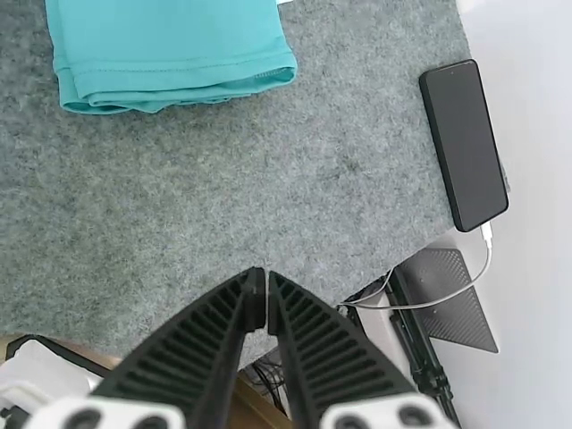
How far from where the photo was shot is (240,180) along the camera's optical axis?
29.7cm

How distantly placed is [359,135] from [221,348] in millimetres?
285

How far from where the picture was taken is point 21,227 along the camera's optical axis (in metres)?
0.231

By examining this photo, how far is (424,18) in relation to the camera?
15.57 inches

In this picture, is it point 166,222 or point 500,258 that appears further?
point 500,258

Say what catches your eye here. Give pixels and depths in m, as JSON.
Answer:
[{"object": "glossy black phone", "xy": [464, 144], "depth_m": 0.412}]

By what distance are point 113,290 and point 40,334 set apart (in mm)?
44

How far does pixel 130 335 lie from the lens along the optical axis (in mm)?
259

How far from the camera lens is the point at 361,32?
35.6 cm

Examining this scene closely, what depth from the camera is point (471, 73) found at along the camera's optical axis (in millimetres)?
418

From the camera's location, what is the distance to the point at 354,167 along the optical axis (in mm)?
350

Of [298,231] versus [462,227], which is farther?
[462,227]

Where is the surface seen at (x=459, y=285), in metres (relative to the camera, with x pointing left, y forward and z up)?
(-0.413, 1.011, -0.177)

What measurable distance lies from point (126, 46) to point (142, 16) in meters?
0.022

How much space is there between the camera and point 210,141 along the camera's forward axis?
0.287 metres

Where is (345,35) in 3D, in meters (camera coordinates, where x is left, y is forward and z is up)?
(-0.044, 0.347, 0.154)

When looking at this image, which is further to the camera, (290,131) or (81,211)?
(290,131)

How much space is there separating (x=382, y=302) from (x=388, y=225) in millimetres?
887
